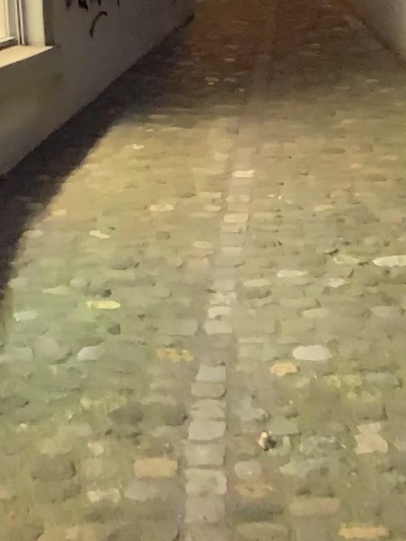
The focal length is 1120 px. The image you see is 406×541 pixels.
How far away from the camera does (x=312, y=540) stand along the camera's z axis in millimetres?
2183

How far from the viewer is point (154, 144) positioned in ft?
15.7

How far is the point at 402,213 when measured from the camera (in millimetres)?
3858

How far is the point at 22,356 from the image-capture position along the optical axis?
291cm

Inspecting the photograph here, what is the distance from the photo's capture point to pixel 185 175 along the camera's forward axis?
14.2ft

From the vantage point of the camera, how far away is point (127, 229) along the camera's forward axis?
3.77 m

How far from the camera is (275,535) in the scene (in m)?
2.20

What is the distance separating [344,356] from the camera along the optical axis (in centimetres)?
288

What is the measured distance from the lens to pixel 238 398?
8.87 feet
